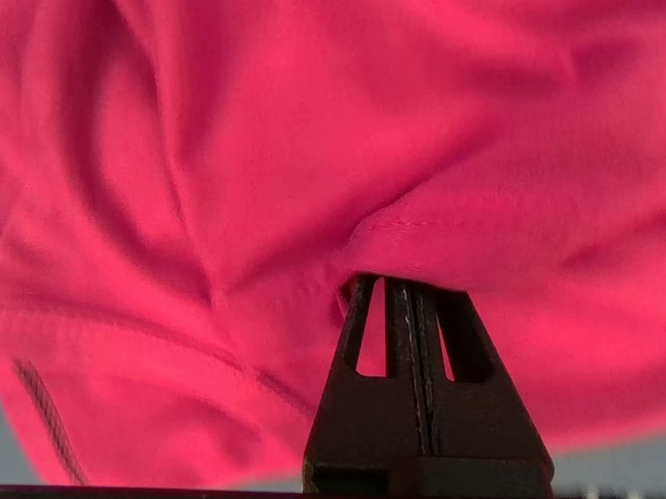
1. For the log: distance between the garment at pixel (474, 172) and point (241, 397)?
About 9.4 centimeters.
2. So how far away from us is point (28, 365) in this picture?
About 14.4 centimeters.
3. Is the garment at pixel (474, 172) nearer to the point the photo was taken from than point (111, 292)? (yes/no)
Yes.
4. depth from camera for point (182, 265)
About 13.0 centimeters.
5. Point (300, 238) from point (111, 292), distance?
About 5.9 centimeters.
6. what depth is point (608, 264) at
About 11.7 centimeters.
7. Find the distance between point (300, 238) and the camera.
About 12.0 centimeters.
